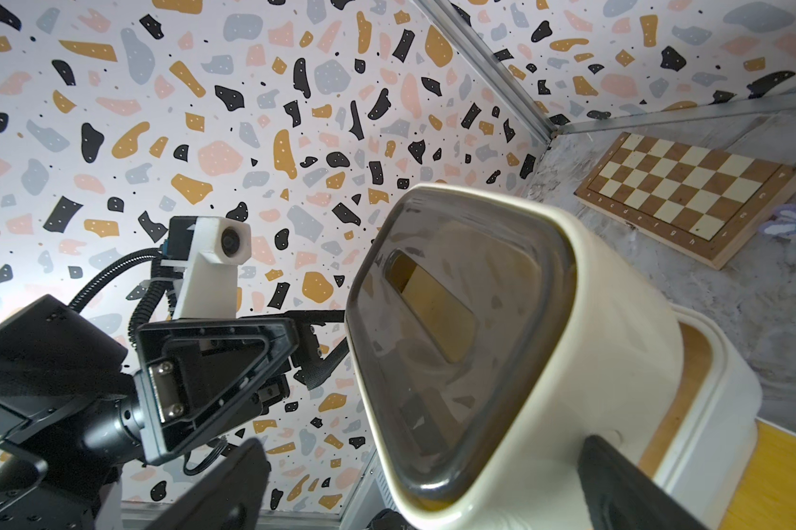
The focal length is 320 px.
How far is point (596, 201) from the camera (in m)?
0.524
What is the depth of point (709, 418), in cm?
12.2
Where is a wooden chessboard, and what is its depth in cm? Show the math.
Position in the image: (695, 197)
Endpoints: (611, 146), (761, 221)
Size in the image = √((761 − 611)² + (221 − 146)²) = 168 px
Actual size ≈ 23.4 cm
Distance = focal length × actual size / size in the image = 320 × 23.4 / 168 = 44.6 cm
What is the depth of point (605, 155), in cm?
54.7
